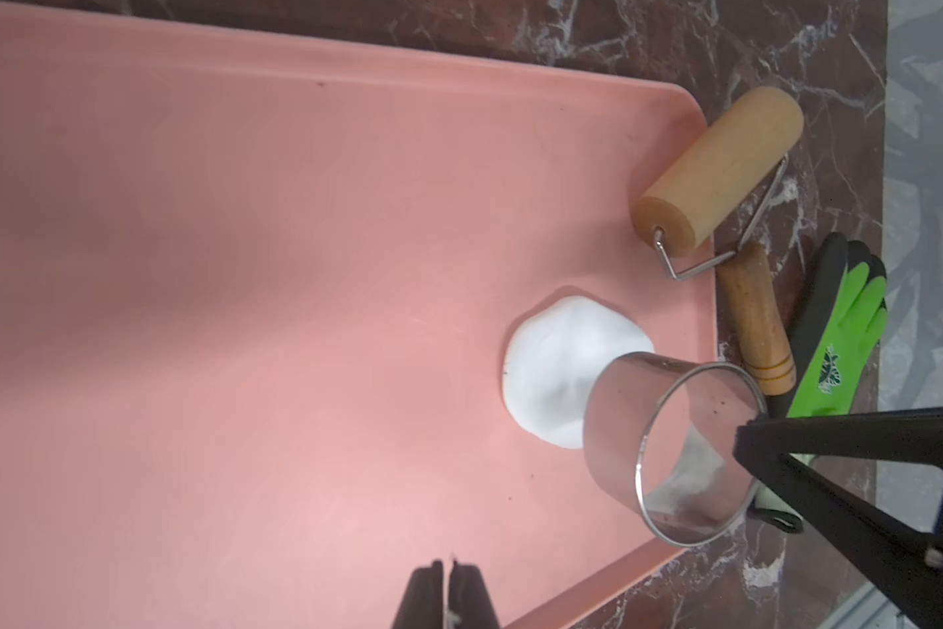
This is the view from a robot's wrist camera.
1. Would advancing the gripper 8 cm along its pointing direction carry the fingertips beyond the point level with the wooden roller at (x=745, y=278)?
No
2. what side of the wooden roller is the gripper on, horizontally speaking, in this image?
Left
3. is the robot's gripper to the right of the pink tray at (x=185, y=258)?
Yes
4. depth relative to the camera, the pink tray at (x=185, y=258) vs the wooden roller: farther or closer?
Closer
